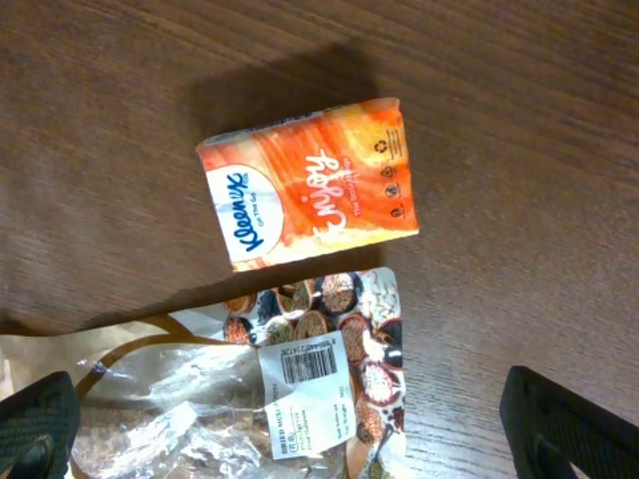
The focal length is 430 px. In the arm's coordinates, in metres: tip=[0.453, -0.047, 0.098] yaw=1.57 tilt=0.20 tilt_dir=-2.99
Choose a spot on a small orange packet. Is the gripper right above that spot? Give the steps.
Small orange packet: pixel (308, 174)
Going straight down, the gripper lands at: (297, 257)
Offset right in the image ≈ 0.004 m
Offset up in the image ≈ 0.040 m
Image right, in the arm's axes = (cos(yaw), sin(yaw)) = (cos(1.57), sin(1.57)) = (0.001, 1.000)
Image up, in the arm's axes = (-sin(yaw), cos(yaw)) = (-1.000, 0.001)
Move = offset right × image right + offset up × image up = 0.004 × (0.001, 1.000) + 0.040 × (-1.000, 0.001) = (-0.040, 0.004) m
New position = tip + move = (0.453, -0.047) + (-0.040, 0.004) = (0.413, -0.043) m
Length of the move = √((-0.040)² + 0.004²) = 0.040 m
Lined up (within 0.02 m)? 0.040 ≥ 0.02, so no
